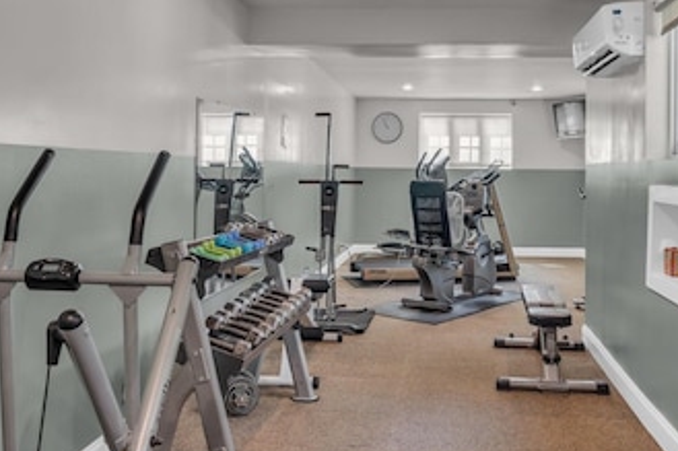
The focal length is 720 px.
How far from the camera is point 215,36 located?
14.8 ft

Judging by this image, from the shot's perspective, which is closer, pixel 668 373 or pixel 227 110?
pixel 668 373

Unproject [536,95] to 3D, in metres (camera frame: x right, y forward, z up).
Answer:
(2.88, 10.10, 1.89)

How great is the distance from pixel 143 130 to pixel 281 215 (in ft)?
8.85

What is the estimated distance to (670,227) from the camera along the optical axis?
132 inches

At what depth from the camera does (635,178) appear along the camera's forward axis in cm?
380

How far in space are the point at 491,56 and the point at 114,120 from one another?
10.5 ft

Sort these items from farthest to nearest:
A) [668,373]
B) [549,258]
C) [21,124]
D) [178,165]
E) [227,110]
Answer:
[549,258]
[227,110]
[178,165]
[668,373]
[21,124]

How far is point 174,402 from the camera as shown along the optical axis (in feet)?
9.51

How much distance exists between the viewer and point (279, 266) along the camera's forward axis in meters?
4.07

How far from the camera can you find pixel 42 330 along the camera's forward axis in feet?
9.14

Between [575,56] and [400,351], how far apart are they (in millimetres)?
2352

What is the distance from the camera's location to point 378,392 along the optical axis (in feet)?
13.8

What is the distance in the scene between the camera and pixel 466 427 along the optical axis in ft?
11.8

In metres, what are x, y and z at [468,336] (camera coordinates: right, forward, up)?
(1.01, 5.57, -0.85)

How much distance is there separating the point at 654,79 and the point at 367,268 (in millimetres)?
5063

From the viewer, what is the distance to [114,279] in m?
1.88

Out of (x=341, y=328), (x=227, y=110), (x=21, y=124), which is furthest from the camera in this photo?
(x=341, y=328)

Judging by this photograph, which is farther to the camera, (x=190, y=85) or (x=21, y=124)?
(x=190, y=85)

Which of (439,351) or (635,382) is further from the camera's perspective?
(439,351)

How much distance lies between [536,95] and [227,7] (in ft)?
21.2

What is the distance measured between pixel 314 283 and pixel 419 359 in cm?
91

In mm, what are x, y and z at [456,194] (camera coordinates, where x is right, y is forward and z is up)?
(1180, 7084, 313)
